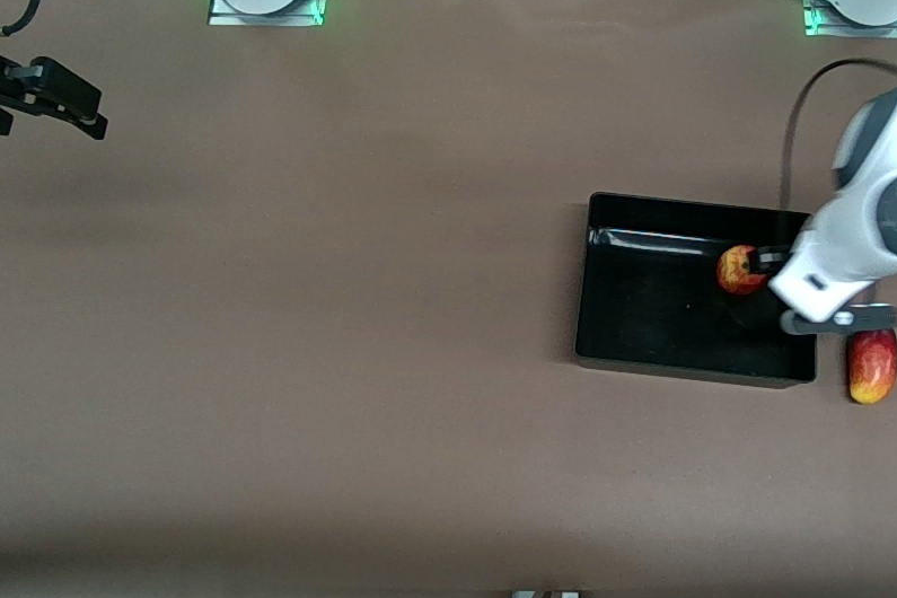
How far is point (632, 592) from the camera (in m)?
0.960
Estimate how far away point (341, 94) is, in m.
1.214
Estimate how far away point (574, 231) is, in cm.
114.3
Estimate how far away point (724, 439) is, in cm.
103.4
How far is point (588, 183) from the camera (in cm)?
116.4
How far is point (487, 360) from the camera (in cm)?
107.1
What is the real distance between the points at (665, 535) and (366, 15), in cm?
96.7
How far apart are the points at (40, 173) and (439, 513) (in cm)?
83.8
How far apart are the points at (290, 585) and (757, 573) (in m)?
0.618
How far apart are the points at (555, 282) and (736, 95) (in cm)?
44.0
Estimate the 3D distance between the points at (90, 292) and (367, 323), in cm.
42.1
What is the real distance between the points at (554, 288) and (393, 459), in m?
0.337
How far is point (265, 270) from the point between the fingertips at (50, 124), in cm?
45.4
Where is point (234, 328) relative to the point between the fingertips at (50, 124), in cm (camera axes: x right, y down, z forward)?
-0.8, 21.8, 40.4
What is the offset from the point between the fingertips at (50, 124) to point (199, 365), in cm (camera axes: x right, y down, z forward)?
-5.1, 26.9, 38.5
